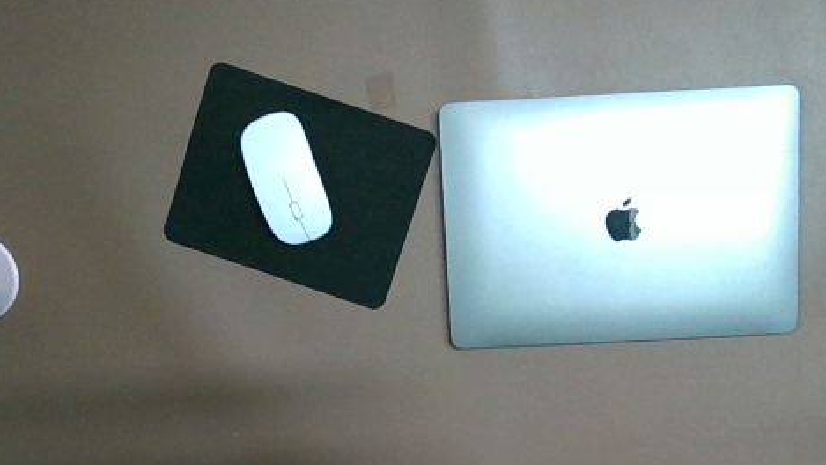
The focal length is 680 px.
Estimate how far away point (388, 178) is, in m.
0.592
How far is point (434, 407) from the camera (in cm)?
61.7
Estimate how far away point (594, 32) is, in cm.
57.3
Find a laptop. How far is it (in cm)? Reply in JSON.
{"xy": [608, 215], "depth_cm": 58.5}
